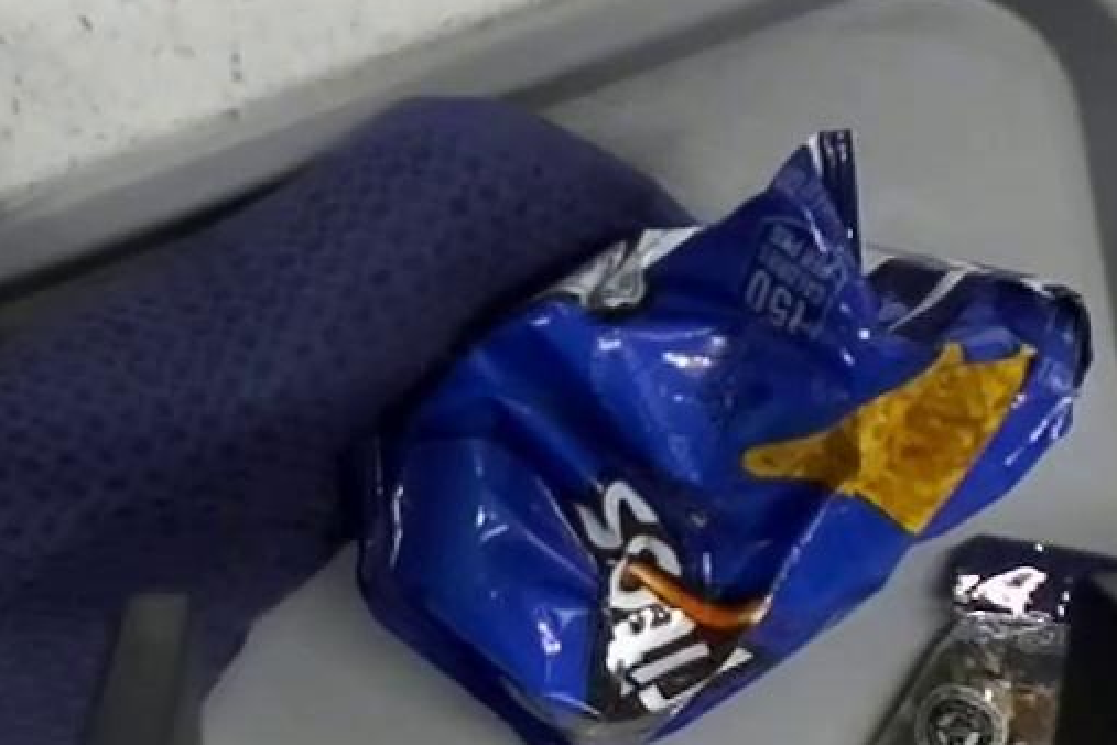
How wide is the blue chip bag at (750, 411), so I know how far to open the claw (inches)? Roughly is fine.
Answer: 3 inches
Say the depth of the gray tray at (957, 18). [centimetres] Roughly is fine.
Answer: 29 centimetres
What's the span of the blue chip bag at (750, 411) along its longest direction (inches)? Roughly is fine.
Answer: 4 inches
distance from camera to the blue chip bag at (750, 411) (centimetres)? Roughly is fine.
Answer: 26 centimetres
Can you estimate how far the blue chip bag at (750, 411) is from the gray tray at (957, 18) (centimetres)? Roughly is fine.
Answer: 9 centimetres
